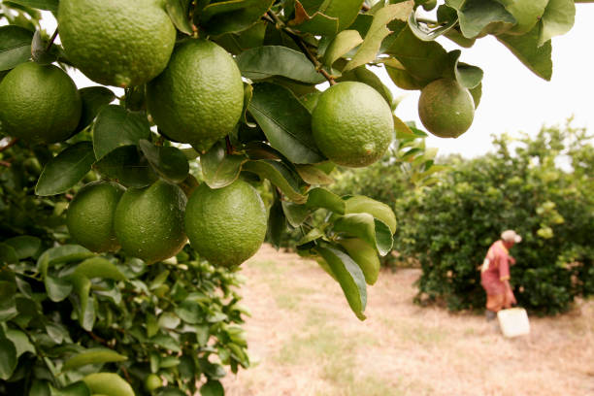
Under 60 centimeters from the camera, the green citrus fruit @ (197,94)? True or false?
=> true
Camera-to-point (234,24) range? Use cm. A rough figure will do.
=> 43
dist the green leaf @ (278,64) to point (234,24)? Use cm. A rough figure will do.
=> 6
What's the as-the-crow-flies distance from the fruit stem @ (300,46) to the green citrus fruit @ (197,94)? Use cm. A rough figure will do.
=> 11
Camera distance of the green leaf @ (278,64)? Use cm. A rough figure will do.
=> 48
What distance separates point (279,54) from the camera? Use cm. A rough figure will do.
=> 48
How far is point (50,81) from point (248,39)? Use cm. A rough figure will do.
=> 15
